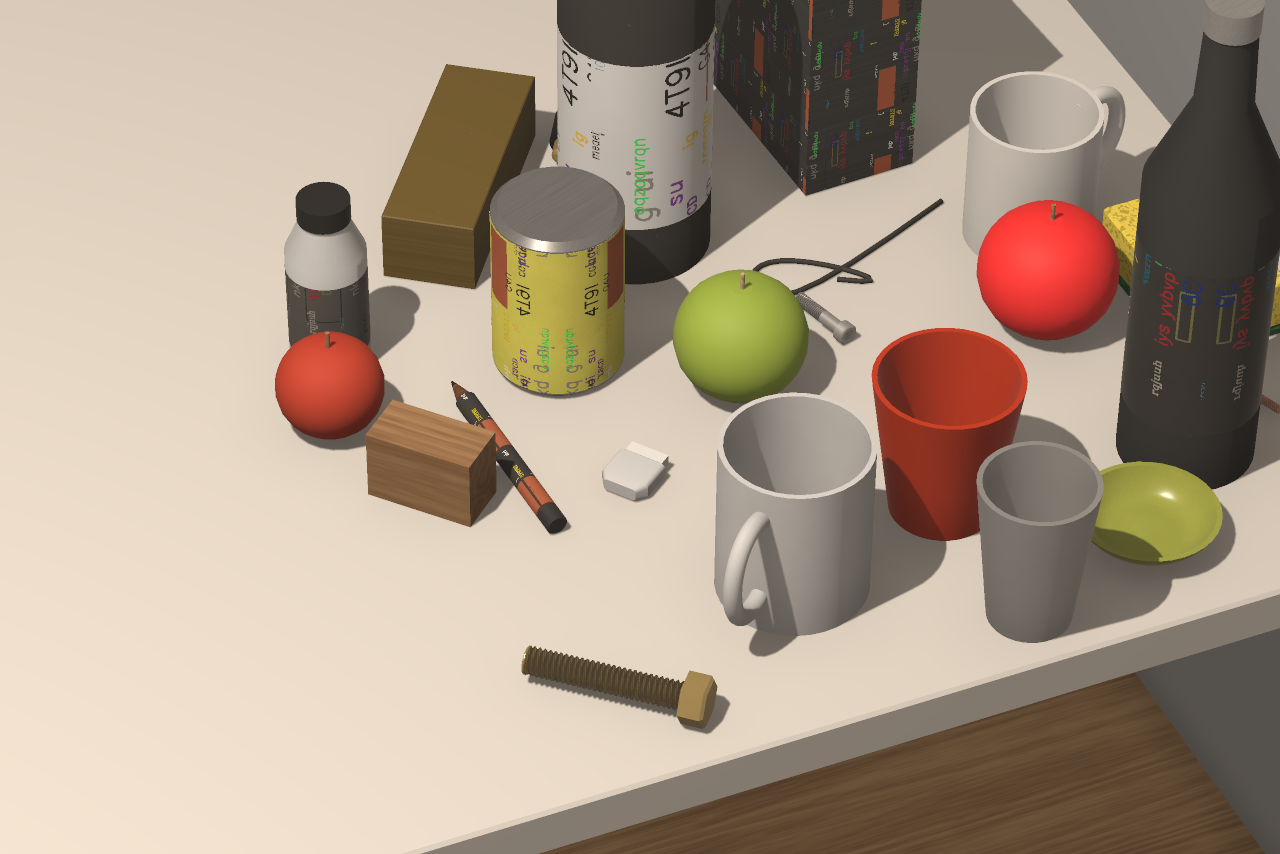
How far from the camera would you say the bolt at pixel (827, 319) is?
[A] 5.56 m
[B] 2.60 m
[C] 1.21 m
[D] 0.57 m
B
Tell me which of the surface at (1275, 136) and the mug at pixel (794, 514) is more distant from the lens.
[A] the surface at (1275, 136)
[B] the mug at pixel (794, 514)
A
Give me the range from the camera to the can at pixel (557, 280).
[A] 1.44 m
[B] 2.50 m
B
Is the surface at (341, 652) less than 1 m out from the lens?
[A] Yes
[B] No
B
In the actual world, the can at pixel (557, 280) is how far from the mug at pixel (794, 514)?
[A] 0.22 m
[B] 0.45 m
A
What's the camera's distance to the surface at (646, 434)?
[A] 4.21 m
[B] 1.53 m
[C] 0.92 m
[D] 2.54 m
D
